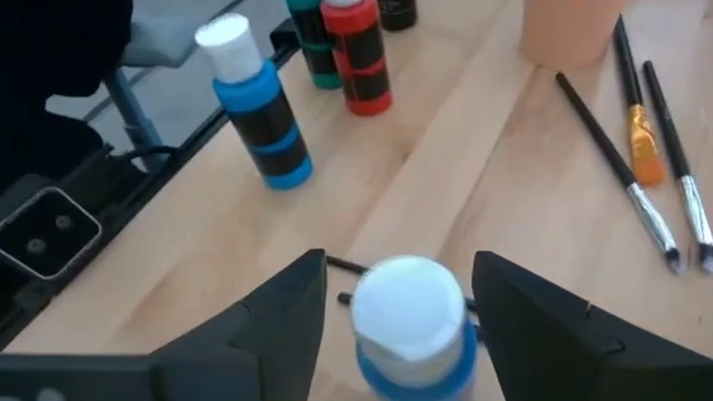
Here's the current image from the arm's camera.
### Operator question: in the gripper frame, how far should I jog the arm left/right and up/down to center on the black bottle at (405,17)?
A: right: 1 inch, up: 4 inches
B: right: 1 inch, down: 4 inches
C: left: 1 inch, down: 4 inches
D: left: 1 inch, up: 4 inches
A

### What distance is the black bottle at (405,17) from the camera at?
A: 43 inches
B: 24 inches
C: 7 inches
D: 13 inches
D

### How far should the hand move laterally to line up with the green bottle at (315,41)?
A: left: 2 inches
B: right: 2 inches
A

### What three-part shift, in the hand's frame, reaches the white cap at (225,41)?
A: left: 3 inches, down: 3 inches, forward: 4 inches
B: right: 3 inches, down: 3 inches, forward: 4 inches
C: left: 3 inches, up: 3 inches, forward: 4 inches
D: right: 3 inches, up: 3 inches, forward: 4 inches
C

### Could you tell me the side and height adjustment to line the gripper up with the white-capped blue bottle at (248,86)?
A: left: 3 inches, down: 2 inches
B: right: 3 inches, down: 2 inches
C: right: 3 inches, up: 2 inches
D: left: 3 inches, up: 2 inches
D

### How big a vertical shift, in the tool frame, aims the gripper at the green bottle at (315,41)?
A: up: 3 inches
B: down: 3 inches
A

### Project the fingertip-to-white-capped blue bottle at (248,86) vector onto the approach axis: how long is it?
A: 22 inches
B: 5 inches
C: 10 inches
B

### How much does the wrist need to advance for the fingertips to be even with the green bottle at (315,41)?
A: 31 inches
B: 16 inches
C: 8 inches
C

